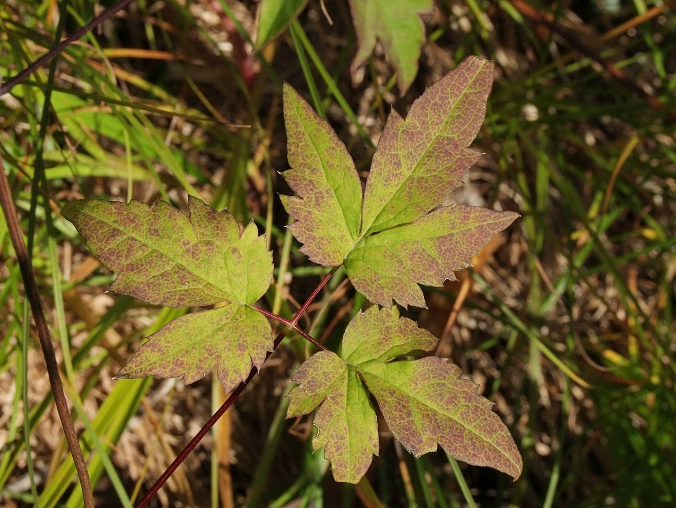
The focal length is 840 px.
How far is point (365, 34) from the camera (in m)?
0.223
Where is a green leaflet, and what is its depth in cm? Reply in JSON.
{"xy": [393, 192], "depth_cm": 20.2}
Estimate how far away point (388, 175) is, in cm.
20.1
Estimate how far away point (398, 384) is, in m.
0.196
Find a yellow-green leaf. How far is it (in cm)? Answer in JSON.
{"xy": [398, 398], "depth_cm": 19.5}
